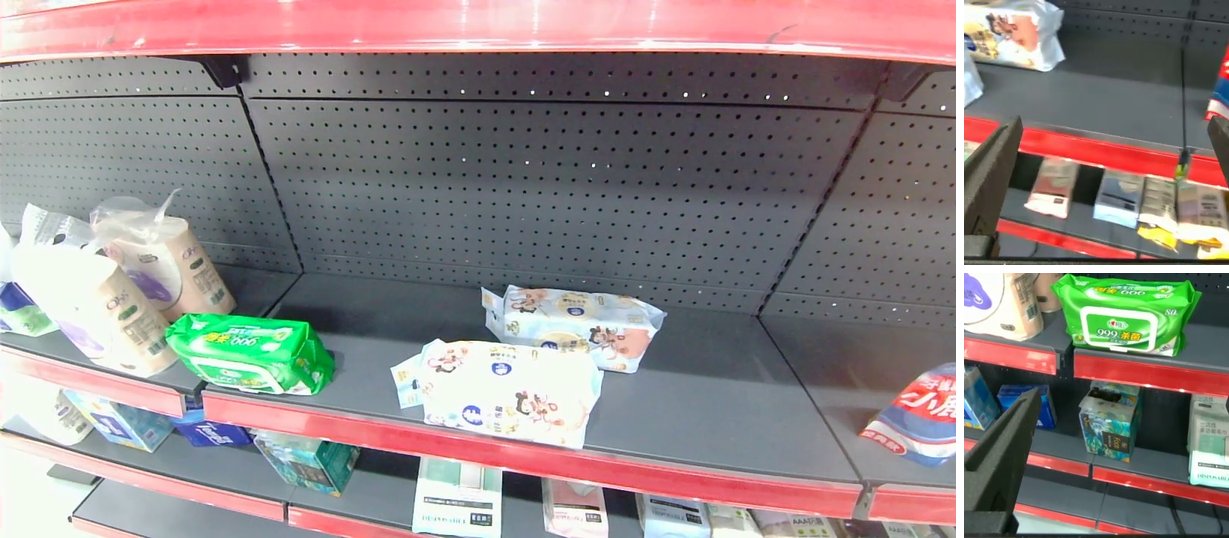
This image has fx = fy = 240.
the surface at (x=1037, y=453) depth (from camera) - 72.3 cm
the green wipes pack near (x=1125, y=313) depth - 34.8 cm
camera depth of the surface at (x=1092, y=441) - 66.5 cm
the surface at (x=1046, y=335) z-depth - 45.1 cm
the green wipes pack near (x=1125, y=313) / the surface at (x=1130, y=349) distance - 6.2 cm
